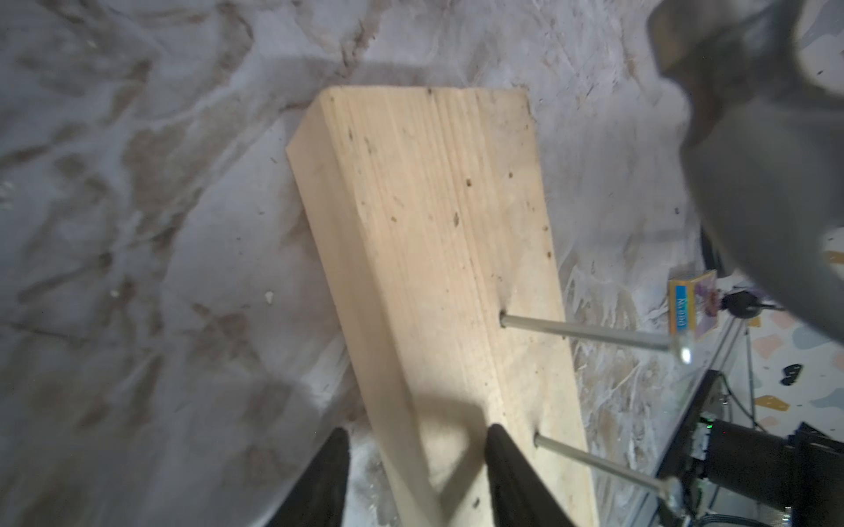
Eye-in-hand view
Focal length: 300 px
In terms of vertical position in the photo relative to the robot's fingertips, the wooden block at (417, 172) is further up.
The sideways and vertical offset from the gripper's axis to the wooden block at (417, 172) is 0.0 inches right and 2.9 inches up.
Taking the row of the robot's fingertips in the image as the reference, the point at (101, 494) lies below it.
